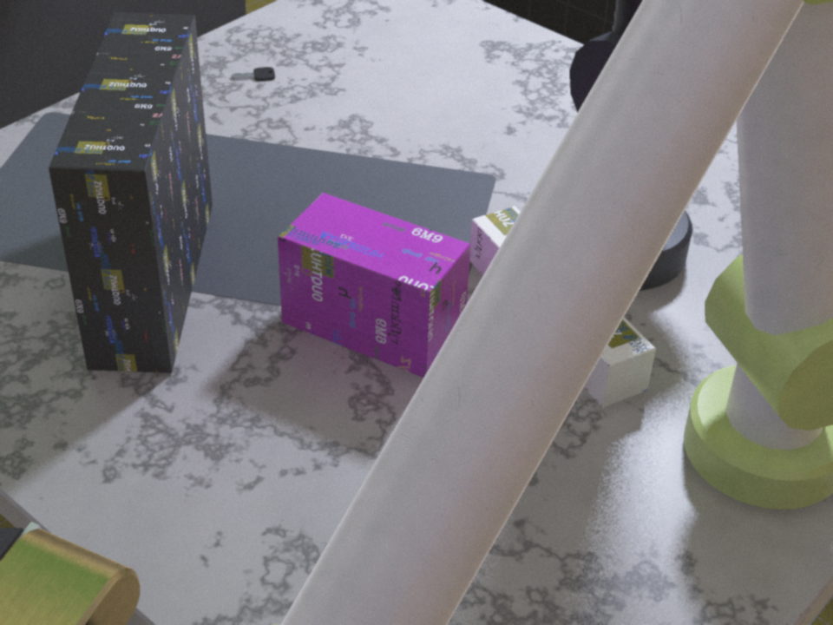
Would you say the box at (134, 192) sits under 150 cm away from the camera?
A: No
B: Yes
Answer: B
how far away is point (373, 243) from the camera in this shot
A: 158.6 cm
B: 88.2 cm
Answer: B
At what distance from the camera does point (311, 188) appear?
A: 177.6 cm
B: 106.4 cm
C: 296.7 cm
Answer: B
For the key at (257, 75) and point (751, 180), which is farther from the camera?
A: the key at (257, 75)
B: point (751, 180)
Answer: A
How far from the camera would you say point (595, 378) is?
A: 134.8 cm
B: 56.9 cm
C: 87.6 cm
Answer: C
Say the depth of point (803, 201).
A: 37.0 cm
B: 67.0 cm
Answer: B
